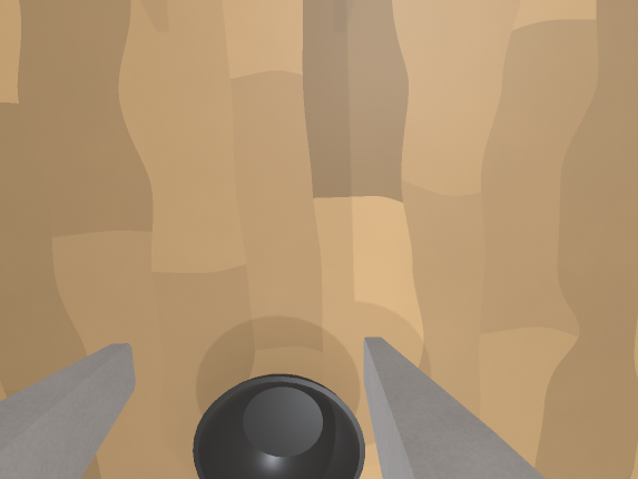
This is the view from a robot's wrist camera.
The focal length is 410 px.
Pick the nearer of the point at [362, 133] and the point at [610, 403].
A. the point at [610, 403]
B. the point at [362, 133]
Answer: B.
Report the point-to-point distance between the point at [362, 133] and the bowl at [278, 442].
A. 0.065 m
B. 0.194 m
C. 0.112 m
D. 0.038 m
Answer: B.
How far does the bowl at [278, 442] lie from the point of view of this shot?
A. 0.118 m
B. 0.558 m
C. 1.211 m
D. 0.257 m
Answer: D.
